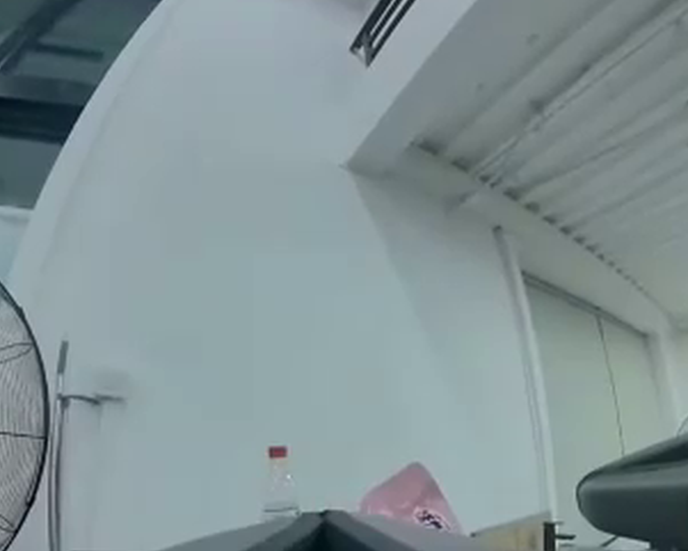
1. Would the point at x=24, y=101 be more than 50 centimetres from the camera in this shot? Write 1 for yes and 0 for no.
1
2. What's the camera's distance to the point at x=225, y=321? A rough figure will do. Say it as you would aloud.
One hundred seven centimetres.
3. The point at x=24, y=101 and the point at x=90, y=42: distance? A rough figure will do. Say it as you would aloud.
Ninety-two centimetres.
